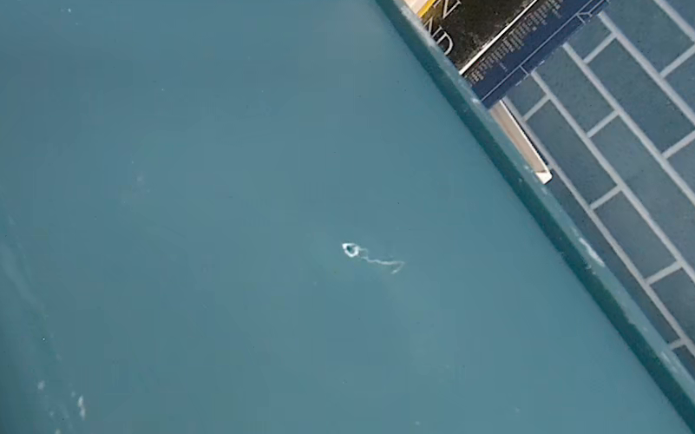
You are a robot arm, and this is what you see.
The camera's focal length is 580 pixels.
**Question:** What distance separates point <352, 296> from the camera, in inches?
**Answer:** 5.5

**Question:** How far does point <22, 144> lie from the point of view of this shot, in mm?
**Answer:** 106

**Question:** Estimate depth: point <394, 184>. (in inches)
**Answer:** 6.9

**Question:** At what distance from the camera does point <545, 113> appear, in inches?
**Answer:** 31.4

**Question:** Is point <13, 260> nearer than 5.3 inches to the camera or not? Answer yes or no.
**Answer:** Yes

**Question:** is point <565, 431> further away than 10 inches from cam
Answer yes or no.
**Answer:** No

